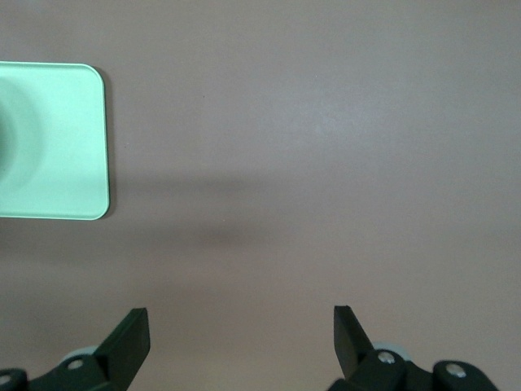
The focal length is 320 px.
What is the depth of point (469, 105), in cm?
51.7
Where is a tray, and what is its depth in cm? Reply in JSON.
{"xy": [53, 132], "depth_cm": 54.3}
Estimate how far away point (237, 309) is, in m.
0.588
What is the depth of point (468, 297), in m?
0.570
